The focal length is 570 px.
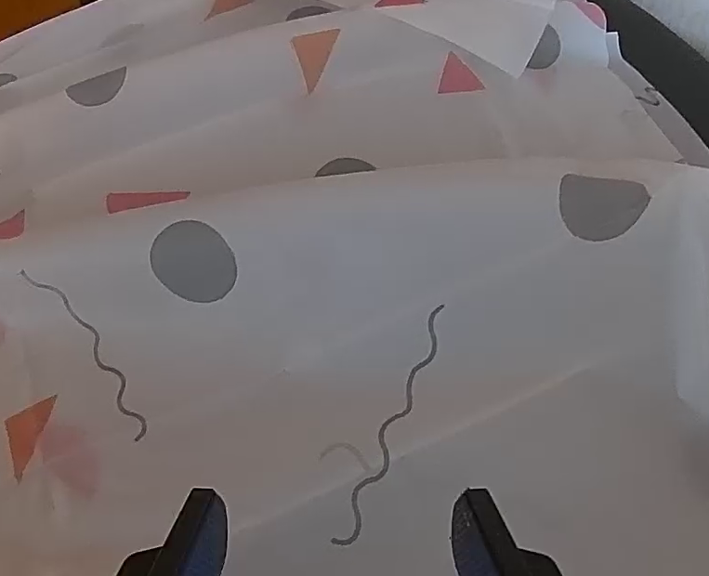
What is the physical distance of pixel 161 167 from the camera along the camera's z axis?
0.801ft

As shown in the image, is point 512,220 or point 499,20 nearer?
point 512,220

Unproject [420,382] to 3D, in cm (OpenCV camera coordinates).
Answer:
(2.2, 3.1, 18.7)

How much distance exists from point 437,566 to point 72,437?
0.13 meters

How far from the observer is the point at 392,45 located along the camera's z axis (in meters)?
0.27

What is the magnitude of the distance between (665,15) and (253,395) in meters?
0.41

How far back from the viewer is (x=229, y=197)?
186mm

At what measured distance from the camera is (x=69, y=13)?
304 millimetres

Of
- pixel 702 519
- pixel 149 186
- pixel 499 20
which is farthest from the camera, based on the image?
pixel 499 20

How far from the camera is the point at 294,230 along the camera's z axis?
0.18 m

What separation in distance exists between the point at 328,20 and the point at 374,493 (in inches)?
8.62

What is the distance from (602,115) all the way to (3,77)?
1.140 ft

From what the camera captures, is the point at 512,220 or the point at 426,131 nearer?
the point at 512,220

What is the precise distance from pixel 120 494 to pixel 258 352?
6.9 cm

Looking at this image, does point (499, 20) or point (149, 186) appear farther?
point (499, 20)

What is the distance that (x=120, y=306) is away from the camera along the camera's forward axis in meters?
0.20

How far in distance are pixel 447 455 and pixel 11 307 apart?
0.18 metres

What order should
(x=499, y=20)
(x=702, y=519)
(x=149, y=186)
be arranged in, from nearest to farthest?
(x=702, y=519)
(x=149, y=186)
(x=499, y=20)

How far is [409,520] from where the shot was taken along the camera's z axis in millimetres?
165

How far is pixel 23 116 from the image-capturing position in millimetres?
231

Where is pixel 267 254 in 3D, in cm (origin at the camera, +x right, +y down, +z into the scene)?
(-2.8, -1.1, 18.5)

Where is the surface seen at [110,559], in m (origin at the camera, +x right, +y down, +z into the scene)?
(-0.080, 0.087, 0.159)

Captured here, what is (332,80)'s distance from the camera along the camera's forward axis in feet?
0.86
